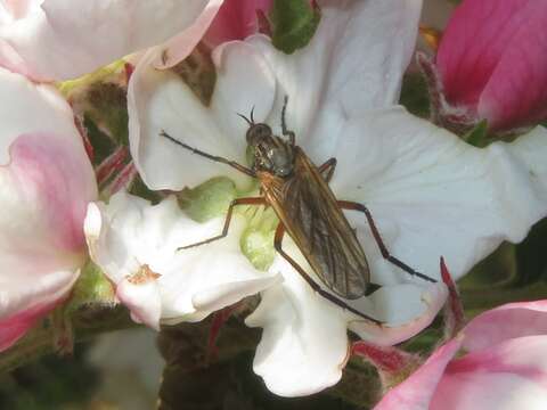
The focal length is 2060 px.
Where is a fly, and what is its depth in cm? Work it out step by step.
Location: (307, 213)
Opposite edges: (241, 115), (377, 322)
Apparent size = √((377 − 241)² + (322 − 115)²) = 248 px
Real size ≈ 1.6 cm
Depth = focal length × real size / apparent size = 2060 × 1.6 / 248 = 13.3 cm
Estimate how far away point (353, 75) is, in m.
0.131
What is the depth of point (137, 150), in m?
0.123
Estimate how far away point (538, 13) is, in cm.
12.8
